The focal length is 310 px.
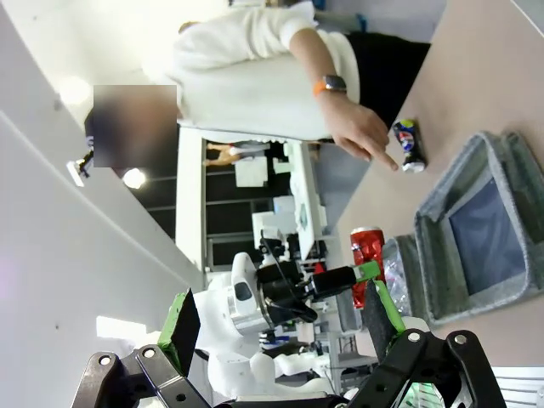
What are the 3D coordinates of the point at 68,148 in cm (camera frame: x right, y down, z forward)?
(-171.0, -53.9, 221.9)

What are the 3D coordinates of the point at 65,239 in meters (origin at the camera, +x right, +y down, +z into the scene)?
(-1.549, 0.206, 2.006)

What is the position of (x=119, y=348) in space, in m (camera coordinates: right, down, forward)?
(-1.424, 1.289, 2.508)

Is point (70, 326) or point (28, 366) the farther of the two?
point (70, 326)

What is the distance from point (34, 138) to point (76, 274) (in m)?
1.08

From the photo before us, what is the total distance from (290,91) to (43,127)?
213.1 cm

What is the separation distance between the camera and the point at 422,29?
1.68 m

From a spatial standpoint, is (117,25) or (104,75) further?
(104,75)

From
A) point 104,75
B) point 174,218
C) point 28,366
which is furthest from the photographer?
point 174,218

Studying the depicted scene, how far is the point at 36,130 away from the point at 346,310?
2.35 meters

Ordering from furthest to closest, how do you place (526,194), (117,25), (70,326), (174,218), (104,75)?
(174,218)
(104,75)
(117,25)
(70,326)
(526,194)

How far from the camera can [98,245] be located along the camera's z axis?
2.48 metres

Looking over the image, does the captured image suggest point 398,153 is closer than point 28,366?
Yes

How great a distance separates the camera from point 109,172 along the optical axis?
2.81m

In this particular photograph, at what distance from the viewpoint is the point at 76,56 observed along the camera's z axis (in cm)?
326.4

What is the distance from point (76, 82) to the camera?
3.46 metres

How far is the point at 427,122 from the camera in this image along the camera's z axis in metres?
0.59

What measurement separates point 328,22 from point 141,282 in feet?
10.93

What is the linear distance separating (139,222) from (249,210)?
3232 millimetres

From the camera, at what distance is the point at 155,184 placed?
6220 millimetres

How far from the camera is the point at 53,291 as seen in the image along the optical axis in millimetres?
1752

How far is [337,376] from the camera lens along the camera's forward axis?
7.154 ft

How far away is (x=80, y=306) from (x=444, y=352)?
2592mm
